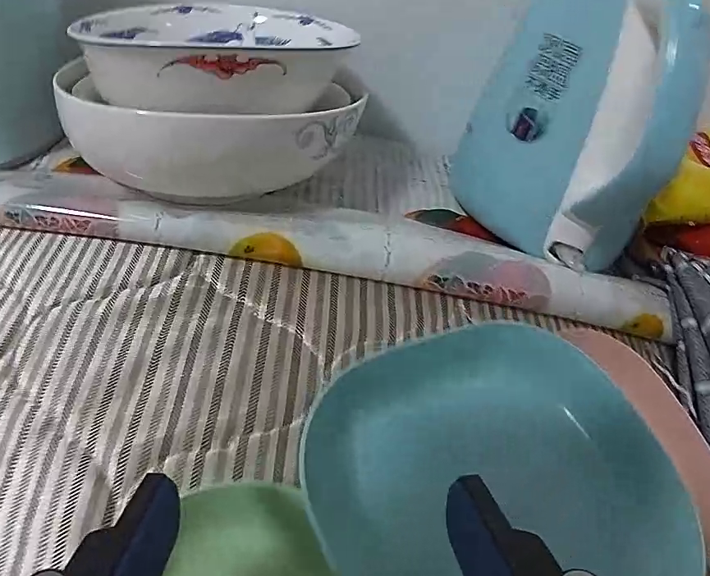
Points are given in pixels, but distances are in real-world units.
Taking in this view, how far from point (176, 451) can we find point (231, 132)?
0.475 ft

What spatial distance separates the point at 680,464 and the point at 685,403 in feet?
0.221

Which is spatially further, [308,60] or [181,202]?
[181,202]

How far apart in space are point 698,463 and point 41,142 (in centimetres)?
46.5

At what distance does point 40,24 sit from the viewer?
25.8 centimetres

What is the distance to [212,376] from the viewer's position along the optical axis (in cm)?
21.7

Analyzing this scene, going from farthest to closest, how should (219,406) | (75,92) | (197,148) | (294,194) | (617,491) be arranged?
(294,194)
(75,92)
(197,148)
(219,406)
(617,491)

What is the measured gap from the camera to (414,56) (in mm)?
389

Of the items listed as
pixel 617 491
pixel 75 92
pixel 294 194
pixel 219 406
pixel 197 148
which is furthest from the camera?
pixel 294 194

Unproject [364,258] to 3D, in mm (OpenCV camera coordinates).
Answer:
(5, -16, 269)

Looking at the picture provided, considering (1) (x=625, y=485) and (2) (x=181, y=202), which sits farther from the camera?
(2) (x=181, y=202)

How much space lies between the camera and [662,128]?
0.683 feet

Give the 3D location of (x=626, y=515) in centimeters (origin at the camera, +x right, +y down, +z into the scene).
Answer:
(10.9, 8.4, 16.2)

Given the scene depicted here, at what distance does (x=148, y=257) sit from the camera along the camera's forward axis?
261mm

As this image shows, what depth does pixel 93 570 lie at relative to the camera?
67 millimetres

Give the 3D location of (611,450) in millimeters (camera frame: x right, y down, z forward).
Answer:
(105, 62, 178)

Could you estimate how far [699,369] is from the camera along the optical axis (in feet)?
0.861

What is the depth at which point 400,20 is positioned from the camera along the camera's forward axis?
0.368 meters

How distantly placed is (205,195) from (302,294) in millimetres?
74

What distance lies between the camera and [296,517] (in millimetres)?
155

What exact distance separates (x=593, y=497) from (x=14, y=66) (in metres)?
0.400

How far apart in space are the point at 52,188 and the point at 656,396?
365 millimetres

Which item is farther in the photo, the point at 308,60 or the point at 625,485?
the point at 308,60
